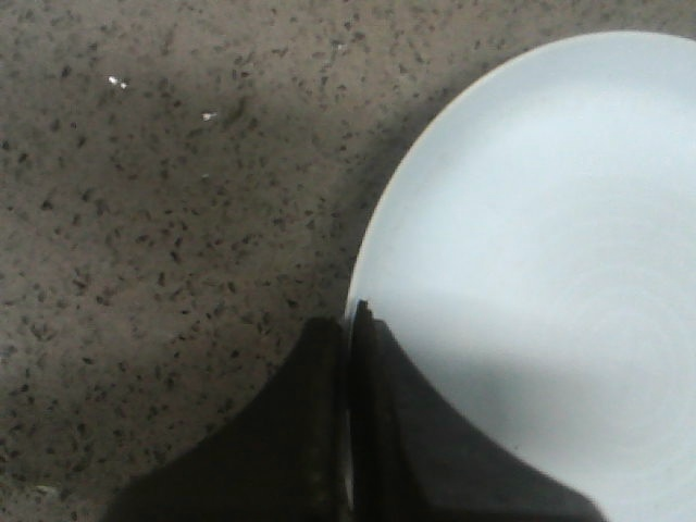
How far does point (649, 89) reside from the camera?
159 mm

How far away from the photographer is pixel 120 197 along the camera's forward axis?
13.4 centimetres

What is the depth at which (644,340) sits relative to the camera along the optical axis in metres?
0.162

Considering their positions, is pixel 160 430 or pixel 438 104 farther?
pixel 438 104

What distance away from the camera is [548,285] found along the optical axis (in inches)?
6.15

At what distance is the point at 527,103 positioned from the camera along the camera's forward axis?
0.151m

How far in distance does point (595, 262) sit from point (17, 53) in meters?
0.167

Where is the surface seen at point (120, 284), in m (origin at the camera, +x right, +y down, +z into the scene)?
(-0.056, 0.012, 0.131)

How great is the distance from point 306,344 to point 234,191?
0.170 ft

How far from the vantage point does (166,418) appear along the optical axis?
12.9cm

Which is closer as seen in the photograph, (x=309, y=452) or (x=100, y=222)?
(x=309, y=452)

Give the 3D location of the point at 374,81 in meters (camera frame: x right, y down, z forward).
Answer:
(0.007, -0.045, 0.153)

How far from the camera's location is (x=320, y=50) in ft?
0.495

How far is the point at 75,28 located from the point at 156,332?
8.0 centimetres

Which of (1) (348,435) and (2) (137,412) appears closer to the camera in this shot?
(1) (348,435)

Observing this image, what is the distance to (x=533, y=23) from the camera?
16.6 centimetres

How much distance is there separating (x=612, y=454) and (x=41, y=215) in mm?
167

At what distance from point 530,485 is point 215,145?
110mm

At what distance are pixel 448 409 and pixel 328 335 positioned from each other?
34 mm

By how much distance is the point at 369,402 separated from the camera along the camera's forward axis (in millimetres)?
92

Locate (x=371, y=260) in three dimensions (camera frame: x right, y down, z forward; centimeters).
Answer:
(0.6, 0.6, 14.1)

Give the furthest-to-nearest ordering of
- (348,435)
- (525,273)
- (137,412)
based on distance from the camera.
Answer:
1. (525,273)
2. (137,412)
3. (348,435)

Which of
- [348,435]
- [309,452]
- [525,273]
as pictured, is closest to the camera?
[309,452]
